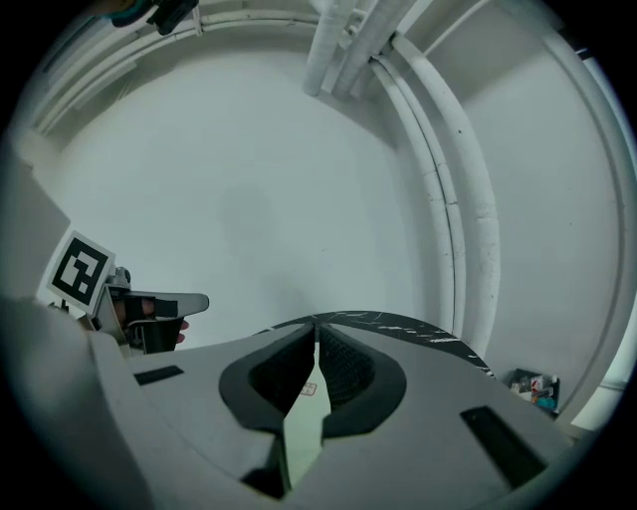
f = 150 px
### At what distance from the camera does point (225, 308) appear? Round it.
23 in.

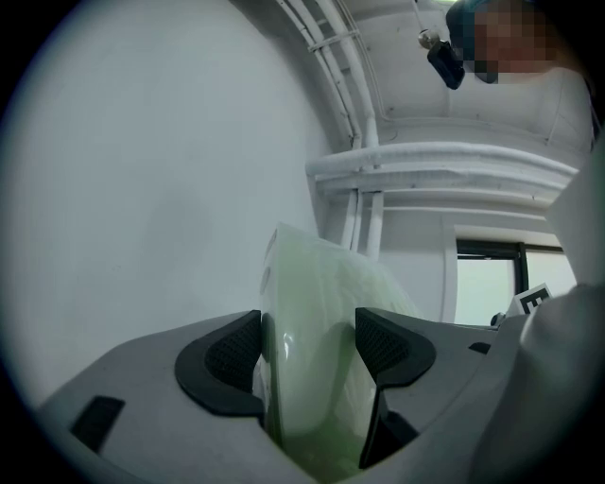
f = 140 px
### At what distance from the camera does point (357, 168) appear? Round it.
40 in.

